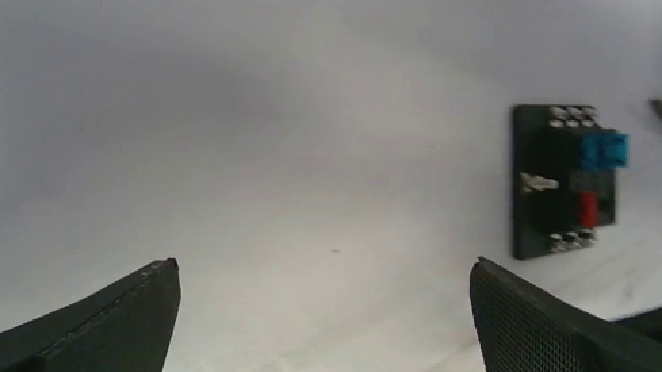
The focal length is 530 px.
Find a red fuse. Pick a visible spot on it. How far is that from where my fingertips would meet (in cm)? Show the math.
Where the fingertips would meet: at (301, 266), depth ~ 15.0 cm
Red fuse: at (586, 199), depth ~ 28.1 cm
Forward = object depth - fingertip depth = 28.1 - 15.0 = 13.1 cm
Right of the fingertips ~ 14.7 cm
Down from the fingertips ~ -1.9 cm
Straight-line distance = sqrt(forward**2 + right**2 + down**2) = sqrt(13.1**2 + 14.7**2 + (-1.9)**2) = 19.8 cm
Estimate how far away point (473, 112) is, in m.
0.270
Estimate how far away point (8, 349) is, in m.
0.083
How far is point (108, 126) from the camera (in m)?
0.181
